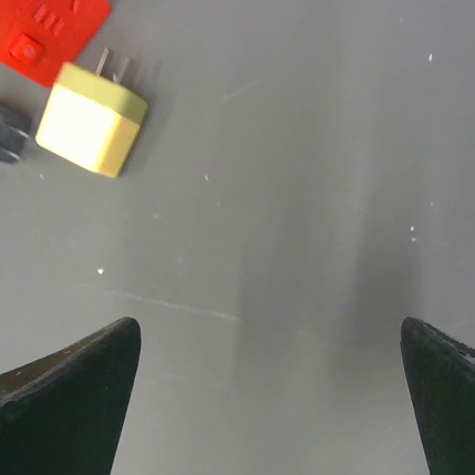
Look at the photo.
Seen from the wrist camera, if the yellow adapter were carried over to a box held by the gripper, which way would the yellow adapter move, left or right? right
If the yellow adapter were pushed directly toward the centre of the photo, which way would it move in the image, left or right? right
